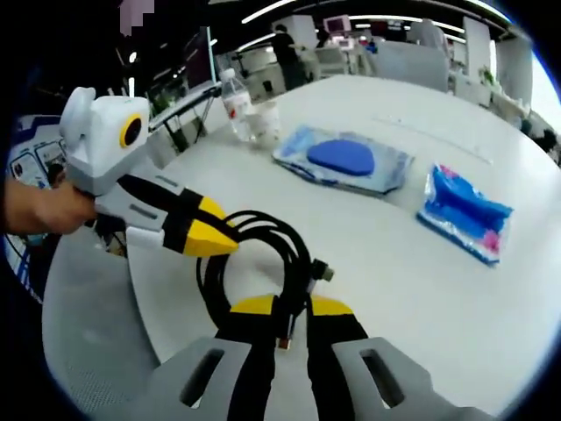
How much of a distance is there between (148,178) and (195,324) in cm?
15.8

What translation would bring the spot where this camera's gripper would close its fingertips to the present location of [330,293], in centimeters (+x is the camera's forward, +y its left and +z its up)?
(2.7, -2.6, -1.7)

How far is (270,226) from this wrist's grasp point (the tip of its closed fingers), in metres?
0.06

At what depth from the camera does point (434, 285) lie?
0.415 feet

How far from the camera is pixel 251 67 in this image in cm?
387.9

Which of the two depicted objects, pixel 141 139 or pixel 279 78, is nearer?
pixel 141 139

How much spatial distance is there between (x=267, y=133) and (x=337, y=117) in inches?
7.27

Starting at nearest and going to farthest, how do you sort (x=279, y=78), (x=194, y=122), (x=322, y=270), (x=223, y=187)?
(x=322, y=270), (x=223, y=187), (x=194, y=122), (x=279, y=78)

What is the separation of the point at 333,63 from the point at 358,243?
2.90 meters

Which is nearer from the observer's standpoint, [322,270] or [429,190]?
[322,270]

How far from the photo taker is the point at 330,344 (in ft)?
0.20

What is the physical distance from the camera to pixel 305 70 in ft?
8.64

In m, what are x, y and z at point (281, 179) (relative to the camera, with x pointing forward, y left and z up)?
(0.276, 0.010, 0.052)

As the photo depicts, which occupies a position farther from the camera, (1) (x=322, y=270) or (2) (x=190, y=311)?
(2) (x=190, y=311)

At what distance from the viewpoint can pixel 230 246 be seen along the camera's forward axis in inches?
5.81

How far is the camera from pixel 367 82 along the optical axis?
0.63 meters

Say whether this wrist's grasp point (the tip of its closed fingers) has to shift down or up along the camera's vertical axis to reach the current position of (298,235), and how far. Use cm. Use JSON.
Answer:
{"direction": "up", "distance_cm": 3.8}

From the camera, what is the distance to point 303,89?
660mm

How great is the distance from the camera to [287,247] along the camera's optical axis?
0.16m

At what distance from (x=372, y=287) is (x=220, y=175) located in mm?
309

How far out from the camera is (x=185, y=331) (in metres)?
0.15

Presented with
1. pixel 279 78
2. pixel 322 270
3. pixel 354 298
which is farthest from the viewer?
pixel 279 78

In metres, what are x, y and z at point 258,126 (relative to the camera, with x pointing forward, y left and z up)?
(0.309, 0.055, 0.158)

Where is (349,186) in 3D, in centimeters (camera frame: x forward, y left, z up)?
(22.5, -7.7, 3.5)

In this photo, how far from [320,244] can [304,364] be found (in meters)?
0.12

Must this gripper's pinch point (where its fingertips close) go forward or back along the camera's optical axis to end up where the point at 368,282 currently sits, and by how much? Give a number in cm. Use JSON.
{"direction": "forward", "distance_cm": 2.3}

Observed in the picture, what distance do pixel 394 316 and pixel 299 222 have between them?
14.5 cm
